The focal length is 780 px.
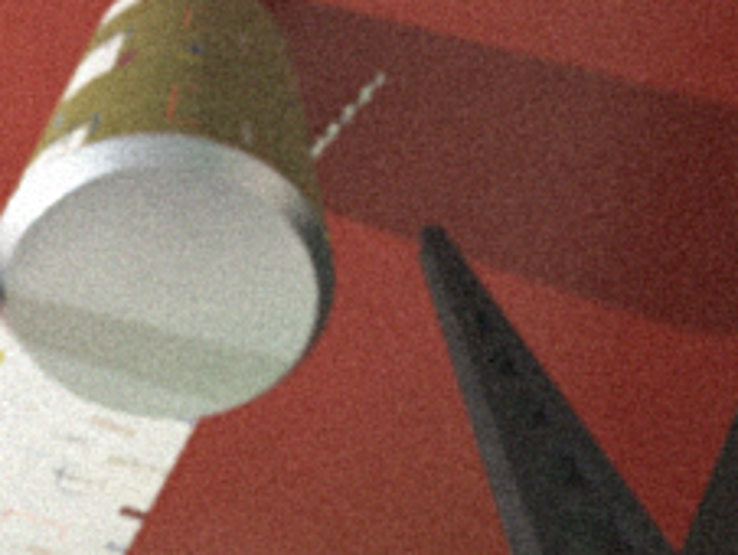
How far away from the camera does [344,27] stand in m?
0.242

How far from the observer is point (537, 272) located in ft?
1.019

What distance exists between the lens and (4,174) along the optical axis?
9.94 inches

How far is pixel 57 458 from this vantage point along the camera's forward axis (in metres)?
0.331

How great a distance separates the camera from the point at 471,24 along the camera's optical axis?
0.249 meters

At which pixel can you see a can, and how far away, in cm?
(171, 213), 13.4 cm

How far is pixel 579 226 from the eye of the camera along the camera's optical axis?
301mm

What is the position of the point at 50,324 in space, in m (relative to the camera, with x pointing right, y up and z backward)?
(-0.060, -0.009, -0.144)

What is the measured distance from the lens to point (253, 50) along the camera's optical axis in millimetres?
184

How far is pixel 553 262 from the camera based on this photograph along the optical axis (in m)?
0.309
